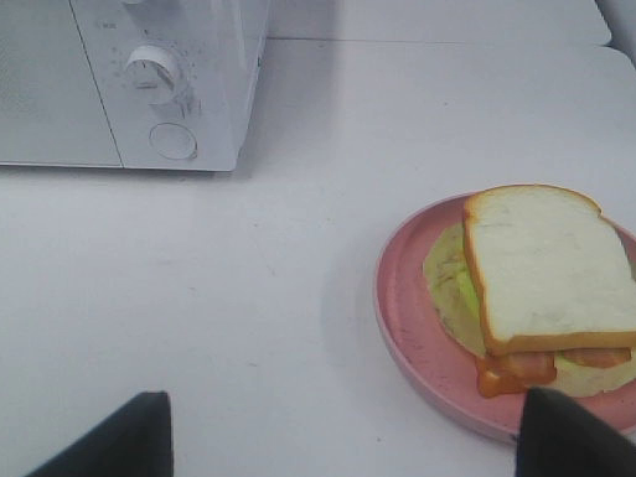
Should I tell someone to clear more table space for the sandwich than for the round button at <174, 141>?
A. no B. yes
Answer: B
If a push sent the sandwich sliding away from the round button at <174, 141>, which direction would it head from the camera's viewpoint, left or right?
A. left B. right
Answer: B
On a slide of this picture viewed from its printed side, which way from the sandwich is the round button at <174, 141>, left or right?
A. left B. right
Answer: A
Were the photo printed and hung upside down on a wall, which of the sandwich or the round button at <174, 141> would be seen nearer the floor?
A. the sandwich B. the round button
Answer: B
